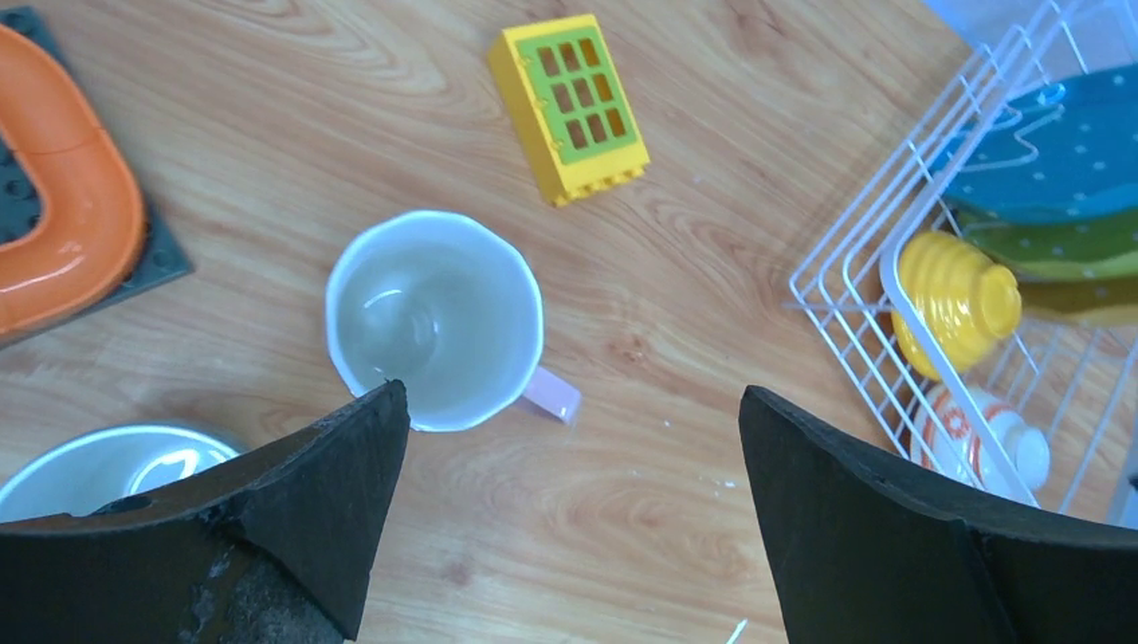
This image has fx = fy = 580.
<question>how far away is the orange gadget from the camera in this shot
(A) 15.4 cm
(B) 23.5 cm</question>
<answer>(B) 23.5 cm</answer>
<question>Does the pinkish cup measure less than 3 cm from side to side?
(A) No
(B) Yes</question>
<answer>(A) No</answer>
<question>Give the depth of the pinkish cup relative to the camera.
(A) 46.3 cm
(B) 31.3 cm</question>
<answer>(B) 31.3 cm</answer>
